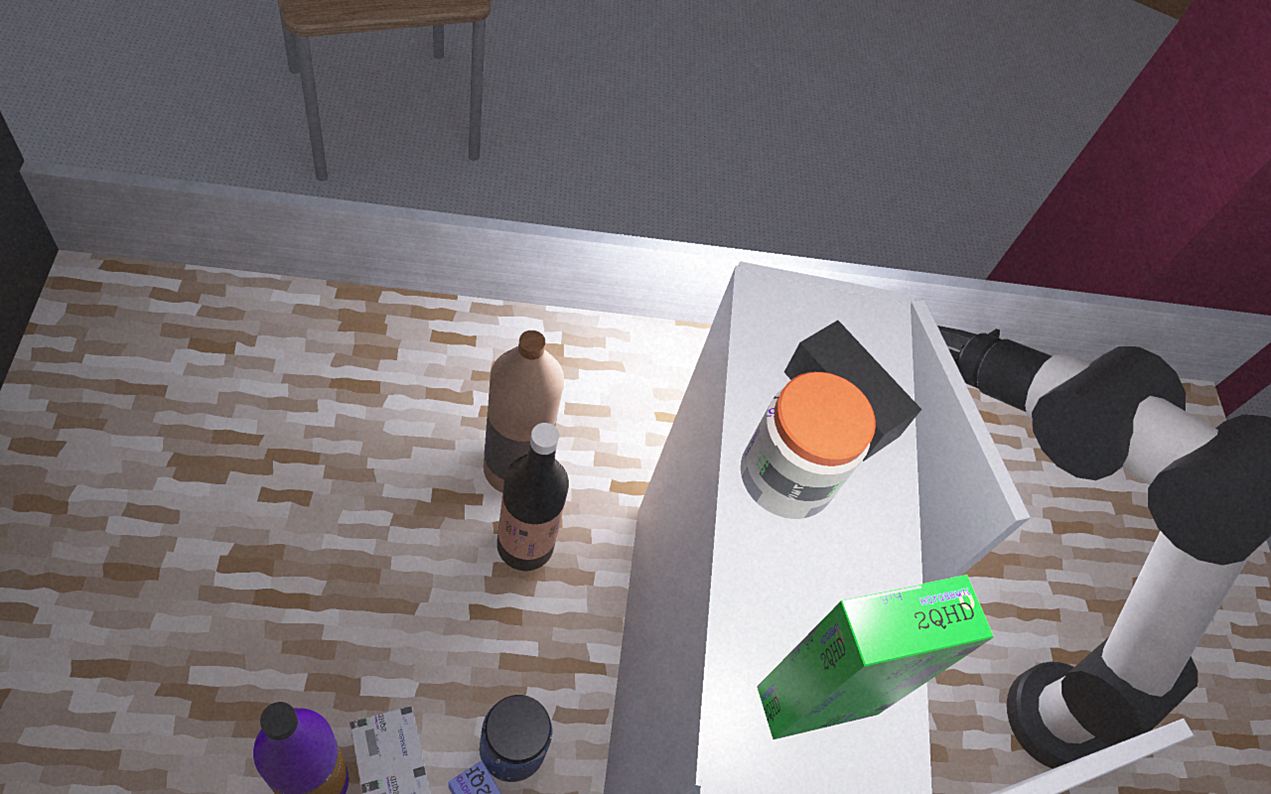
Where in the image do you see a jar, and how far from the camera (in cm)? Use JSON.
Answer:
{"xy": [515, 737], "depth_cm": 110.0}

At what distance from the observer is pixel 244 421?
1356 millimetres

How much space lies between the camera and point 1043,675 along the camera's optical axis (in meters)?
1.317

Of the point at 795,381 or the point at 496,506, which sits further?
the point at 496,506

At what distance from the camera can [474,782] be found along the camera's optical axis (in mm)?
1132

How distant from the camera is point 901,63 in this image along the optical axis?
120.08 inches

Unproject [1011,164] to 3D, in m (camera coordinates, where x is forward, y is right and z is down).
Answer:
(2.894, 1.085, -0.672)

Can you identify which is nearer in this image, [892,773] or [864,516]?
[892,773]

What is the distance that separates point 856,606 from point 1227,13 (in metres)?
1.516

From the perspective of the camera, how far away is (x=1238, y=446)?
3.027 ft

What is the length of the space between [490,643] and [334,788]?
25.9 cm

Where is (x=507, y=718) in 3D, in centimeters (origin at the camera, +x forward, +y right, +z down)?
(111.0, -14.1, 35.6)

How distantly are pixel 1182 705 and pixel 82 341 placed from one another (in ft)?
5.199

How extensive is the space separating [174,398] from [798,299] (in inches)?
35.22

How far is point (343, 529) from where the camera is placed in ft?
4.266

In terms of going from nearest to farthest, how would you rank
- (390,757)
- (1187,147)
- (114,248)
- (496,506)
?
(390,757) → (496,506) → (114,248) → (1187,147)

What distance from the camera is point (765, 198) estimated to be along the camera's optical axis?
2.661m

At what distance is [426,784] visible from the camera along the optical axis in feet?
3.567
